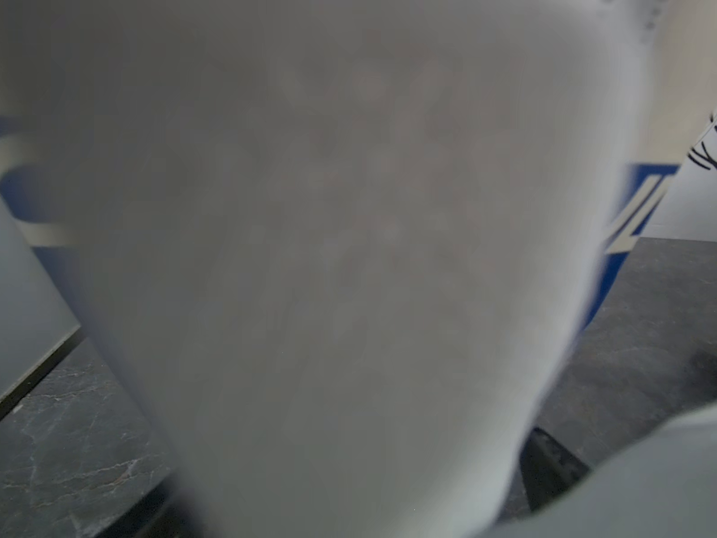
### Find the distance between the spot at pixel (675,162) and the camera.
~9.6 cm

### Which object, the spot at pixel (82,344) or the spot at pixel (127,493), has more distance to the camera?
The spot at pixel (82,344)

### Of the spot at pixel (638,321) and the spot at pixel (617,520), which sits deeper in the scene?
The spot at pixel (638,321)

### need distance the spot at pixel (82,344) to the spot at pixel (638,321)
~53.9 cm

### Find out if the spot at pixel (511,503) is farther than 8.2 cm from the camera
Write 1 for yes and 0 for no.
1

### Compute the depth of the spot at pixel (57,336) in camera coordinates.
~32.4 cm

